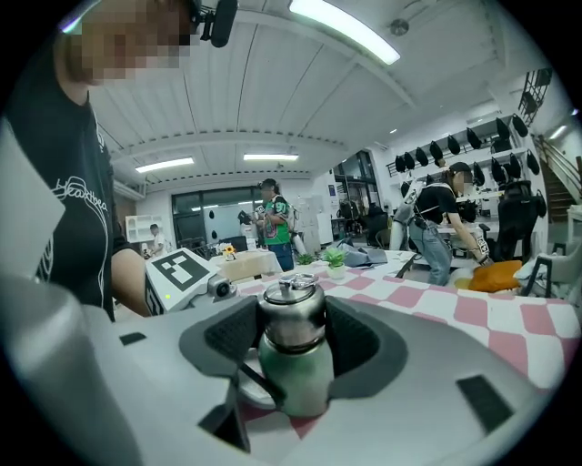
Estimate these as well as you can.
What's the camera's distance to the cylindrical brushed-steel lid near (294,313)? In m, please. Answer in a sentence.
In this image, the depth of the cylindrical brushed-steel lid near (294,313) is roughly 0.08 m.
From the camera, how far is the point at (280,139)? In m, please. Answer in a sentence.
The camera is separated from the point at (280,139) by 2.42 m.
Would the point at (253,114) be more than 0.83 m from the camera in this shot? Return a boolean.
True
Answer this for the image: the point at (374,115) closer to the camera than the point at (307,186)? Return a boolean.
True
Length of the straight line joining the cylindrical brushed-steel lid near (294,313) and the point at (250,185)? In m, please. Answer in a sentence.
distance from the cylindrical brushed-steel lid near (294,313) to the point at (250,185) is roughly 4.59 m
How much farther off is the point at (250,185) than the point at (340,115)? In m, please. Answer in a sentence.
Depth-wise, the point at (250,185) exceeds the point at (340,115) by 2.25 m.
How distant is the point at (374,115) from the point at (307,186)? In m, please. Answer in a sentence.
The segment joining the point at (307,186) and the point at (374,115) has a length of 3.06 m.
